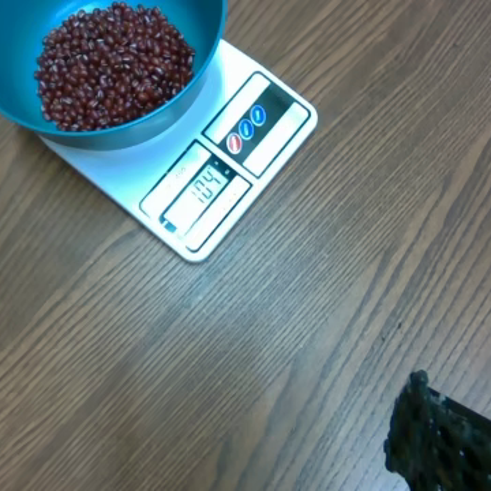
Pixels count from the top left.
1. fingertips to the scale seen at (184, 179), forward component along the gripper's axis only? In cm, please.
24.5
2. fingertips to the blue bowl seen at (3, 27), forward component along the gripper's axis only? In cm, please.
26.8
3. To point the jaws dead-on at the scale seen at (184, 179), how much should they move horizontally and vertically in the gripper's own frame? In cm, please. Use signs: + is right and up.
-0.3, -2.7
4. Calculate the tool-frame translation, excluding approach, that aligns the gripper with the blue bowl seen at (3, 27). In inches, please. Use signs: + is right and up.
-5.0, 2.9
